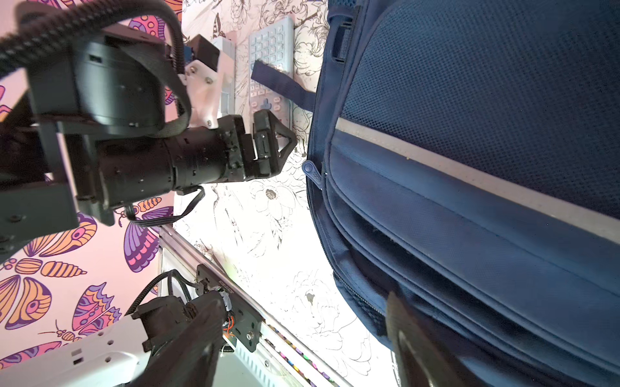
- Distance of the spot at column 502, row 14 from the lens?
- approx. 13.0 cm
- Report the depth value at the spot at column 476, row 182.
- approx. 13.8 cm
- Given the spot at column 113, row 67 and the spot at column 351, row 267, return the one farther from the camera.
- the spot at column 351, row 267
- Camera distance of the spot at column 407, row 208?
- approx. 15.7 cm
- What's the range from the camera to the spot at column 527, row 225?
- approx. 12.5 cm
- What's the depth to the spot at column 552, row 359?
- approx. 12.5 cm
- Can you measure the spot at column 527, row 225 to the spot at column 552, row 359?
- approx. 7.3 cm
